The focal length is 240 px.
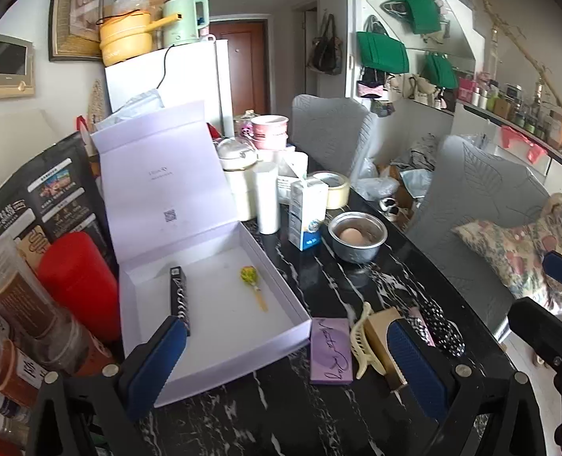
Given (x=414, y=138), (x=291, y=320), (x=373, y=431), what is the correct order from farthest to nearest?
(x=414, y=138), (x=291, y=320), (x=373, y=431)

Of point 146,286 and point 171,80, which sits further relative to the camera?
point 171,80

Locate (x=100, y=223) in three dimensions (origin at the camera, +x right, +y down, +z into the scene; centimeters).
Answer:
(-30.6, -1.5, 33.0)

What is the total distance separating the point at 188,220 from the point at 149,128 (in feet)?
0.666

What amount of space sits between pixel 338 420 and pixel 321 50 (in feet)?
7.969

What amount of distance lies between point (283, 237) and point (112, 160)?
1.204ft

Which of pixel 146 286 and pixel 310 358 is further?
pixel 146 286

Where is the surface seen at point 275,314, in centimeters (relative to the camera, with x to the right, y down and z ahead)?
(-0.8, 12.0, 32.3)

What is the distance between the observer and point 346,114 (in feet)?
2.278

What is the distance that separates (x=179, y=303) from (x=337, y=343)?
0.221 metres

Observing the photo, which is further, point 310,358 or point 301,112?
point 301,112

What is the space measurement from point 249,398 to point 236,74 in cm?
400.8

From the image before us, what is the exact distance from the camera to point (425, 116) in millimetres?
1775

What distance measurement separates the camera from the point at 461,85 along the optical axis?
111.2cm

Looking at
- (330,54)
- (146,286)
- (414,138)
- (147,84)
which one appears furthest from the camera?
(414,138)

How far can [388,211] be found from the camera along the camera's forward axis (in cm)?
172.4

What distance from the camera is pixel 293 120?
0.906 m

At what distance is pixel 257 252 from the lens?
368 mm

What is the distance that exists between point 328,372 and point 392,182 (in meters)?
1.835

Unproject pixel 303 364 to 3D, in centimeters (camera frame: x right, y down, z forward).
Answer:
(2.8, 16.8, 26.7)

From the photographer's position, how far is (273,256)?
0.422 metres

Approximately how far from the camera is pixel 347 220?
1.408 ft

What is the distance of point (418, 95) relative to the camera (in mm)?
1844
